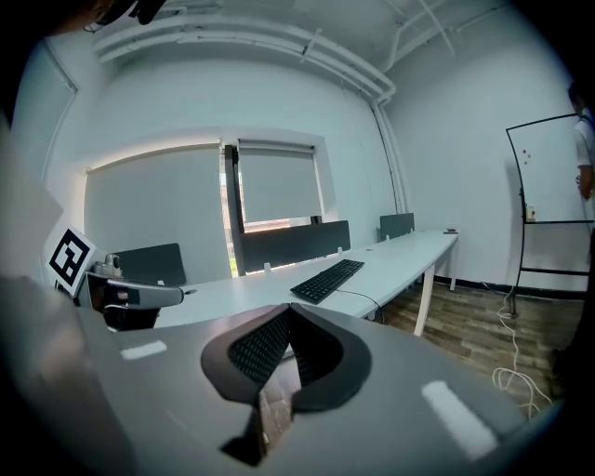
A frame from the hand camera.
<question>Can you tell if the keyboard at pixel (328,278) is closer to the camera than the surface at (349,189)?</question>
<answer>yes</answer>
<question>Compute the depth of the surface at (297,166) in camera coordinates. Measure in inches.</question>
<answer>approximately 46.3 in</answer>
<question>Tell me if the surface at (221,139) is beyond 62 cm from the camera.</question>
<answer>yes</answer>
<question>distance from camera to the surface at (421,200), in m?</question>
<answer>approximately 1.416 m</answer>
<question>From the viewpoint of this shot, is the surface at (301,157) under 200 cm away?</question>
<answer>yes</answer>
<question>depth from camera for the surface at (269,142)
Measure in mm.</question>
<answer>approximately 1038 mm</answer>
